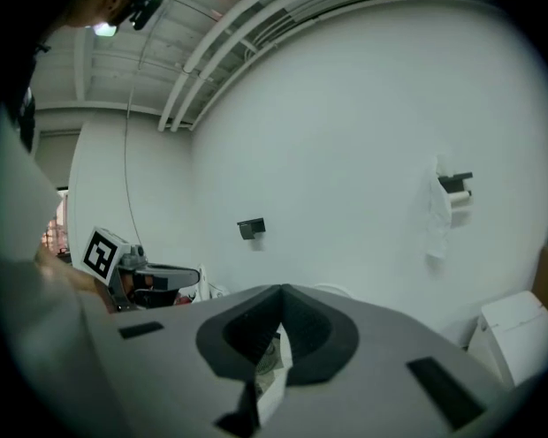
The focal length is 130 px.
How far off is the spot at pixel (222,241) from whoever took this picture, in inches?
about 51.1 in

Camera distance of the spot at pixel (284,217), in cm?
about 82.5 cm

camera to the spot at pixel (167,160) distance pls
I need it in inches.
about 56.8 in

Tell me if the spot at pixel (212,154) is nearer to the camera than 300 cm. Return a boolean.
true

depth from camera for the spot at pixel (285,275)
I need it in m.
about 0.867 m

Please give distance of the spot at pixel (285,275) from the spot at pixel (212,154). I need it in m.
about 1.378 m

